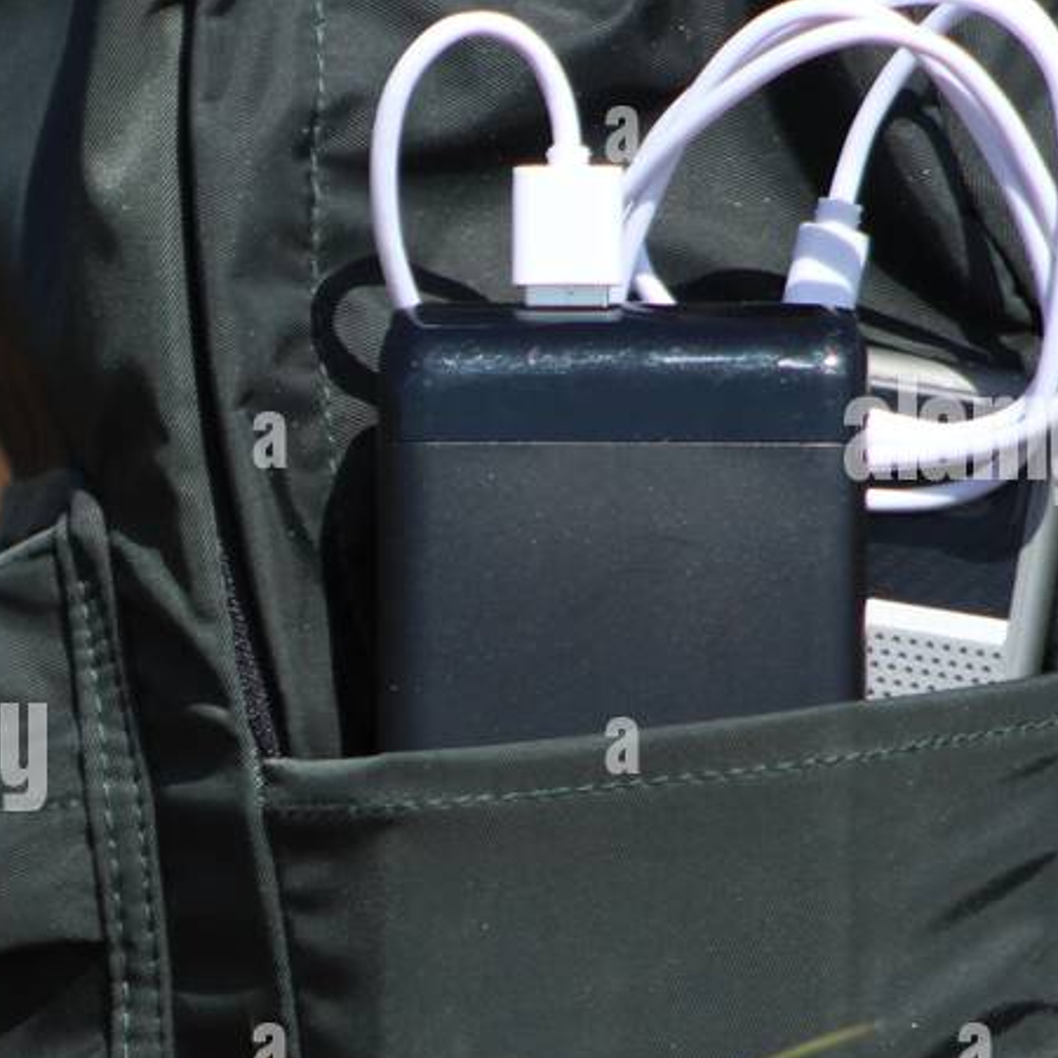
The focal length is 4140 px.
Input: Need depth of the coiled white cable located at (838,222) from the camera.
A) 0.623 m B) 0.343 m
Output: A)
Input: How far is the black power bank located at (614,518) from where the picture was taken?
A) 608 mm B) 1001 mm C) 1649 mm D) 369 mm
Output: A)
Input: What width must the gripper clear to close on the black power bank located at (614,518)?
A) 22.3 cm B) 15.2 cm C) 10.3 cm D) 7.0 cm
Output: D)
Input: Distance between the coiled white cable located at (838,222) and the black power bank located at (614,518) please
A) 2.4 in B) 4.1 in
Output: A)
